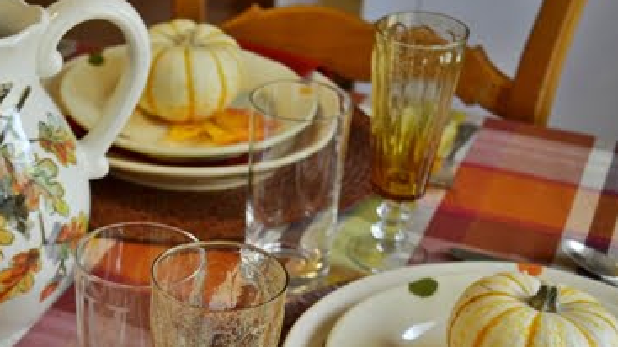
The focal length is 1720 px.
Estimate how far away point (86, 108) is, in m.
1.369
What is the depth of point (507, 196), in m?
1.318
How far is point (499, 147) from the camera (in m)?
1.386
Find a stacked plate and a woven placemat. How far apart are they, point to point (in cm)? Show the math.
Stacked plate: at (159, 140), depth ≈ 134.3 cm
Woven placemat: at (219, 204), depth ≈ 131.0 cm
Offset in the image plane ≈ 6.9 cm
Depth offset = 134.3 - 131.0 = 3.3 cm
Straight-line distance = sqrt(offset in the image plane^2 + depth offset^2) = sqrt(6.9^2 + 3.3^2) = 7.6 cm
